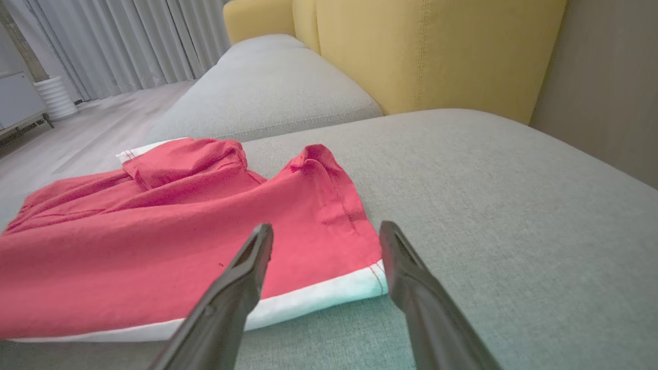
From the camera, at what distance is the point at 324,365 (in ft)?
0.425

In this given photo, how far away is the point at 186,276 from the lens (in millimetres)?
163

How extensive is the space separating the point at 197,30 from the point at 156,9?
1.378 ft

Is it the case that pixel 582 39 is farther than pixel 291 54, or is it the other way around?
pixel 291 54

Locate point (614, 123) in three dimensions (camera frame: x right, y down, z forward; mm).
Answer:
(505, -109, 471)

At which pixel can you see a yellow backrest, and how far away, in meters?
[436,52], 0.503 meters

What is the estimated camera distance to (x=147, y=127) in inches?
72.97

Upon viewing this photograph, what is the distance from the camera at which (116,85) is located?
3107 millimetres

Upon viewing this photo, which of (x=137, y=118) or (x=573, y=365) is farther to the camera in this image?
(x=137, y=118)

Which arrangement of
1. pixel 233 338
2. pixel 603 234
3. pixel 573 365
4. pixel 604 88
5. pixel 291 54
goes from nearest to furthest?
pixel 233 338, pixel 573 365, pixel 603 234, pixel 604 88, pixel 291 54

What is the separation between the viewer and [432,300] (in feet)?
0.225

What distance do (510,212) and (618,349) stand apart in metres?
0.104

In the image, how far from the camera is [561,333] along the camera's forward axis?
13.3 centimetres

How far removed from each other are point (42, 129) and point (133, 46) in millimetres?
1312

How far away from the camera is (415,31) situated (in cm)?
50.1

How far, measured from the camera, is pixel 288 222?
203 mm

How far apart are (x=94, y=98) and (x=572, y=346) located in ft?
14.163

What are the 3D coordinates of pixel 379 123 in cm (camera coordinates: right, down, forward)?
(7.5, -9.1, 40.9)
